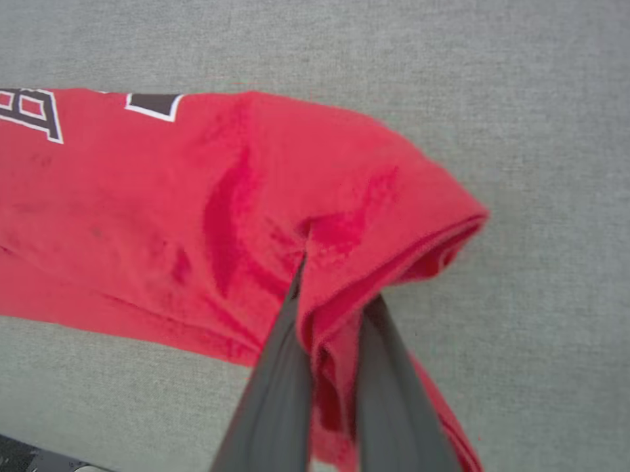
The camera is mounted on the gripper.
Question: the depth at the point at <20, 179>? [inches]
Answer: It's about 8 inches away.

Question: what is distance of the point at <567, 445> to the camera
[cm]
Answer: I'd estimate 13 centimeters.

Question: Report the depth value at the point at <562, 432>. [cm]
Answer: Estimated at 13 centimeters.

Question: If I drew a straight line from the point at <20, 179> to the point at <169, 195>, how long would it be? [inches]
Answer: It comes to 4 inches.

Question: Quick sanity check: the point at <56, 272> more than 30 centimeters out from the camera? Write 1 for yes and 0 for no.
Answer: 0

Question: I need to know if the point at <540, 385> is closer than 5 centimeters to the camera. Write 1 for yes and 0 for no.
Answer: 0

